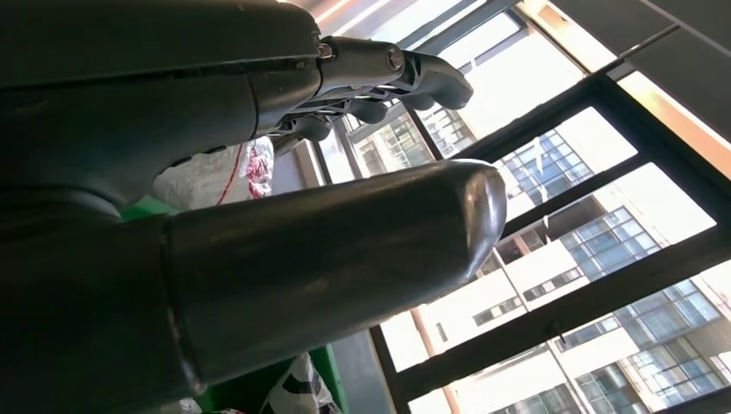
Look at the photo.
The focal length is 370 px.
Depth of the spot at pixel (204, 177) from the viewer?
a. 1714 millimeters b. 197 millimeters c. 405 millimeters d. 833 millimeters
c.
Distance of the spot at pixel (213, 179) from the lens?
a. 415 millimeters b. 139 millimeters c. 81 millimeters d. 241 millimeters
a.
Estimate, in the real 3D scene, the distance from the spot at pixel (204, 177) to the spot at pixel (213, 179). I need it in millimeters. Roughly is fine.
11 millimeters.
